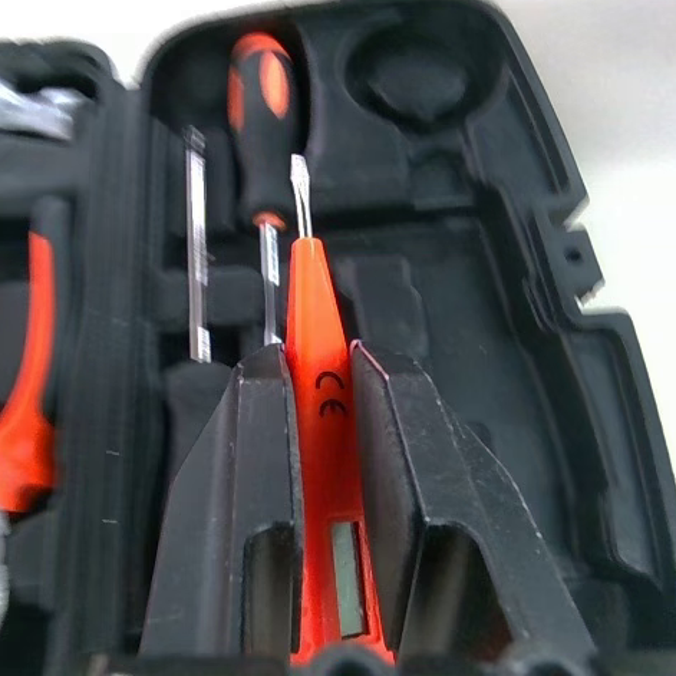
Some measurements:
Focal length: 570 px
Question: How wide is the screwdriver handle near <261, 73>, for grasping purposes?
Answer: 0.023 m

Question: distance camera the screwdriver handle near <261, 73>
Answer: 0.209 m

